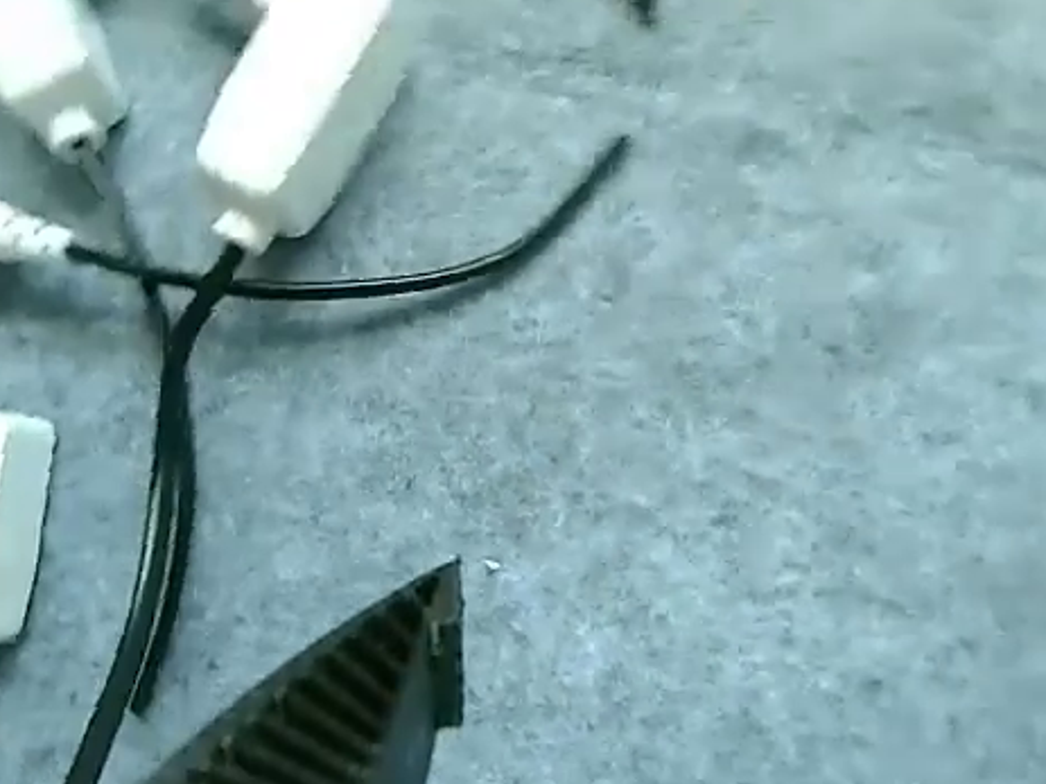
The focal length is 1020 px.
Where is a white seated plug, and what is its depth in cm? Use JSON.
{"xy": [312, 82], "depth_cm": 19.3}
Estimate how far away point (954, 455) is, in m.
0.195
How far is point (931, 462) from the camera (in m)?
0.196
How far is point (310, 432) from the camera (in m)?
0.222
